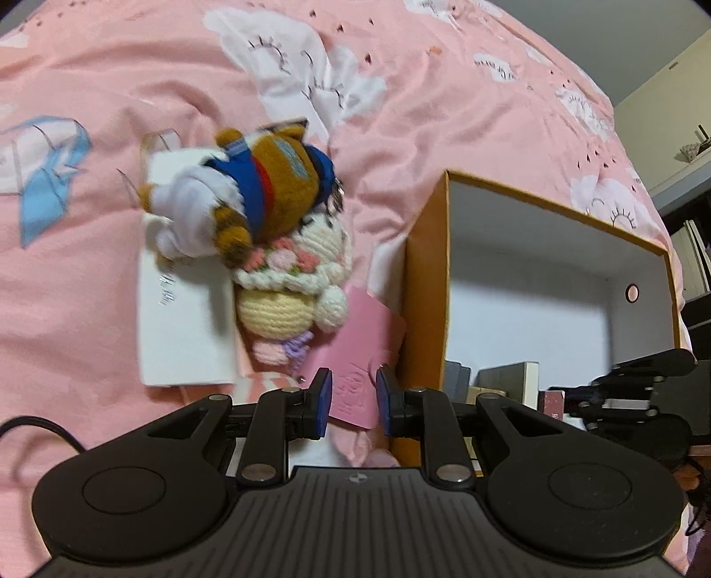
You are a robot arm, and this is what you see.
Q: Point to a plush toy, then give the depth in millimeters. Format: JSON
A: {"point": [249, 196], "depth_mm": 163}
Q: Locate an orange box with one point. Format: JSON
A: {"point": [422, 285]}
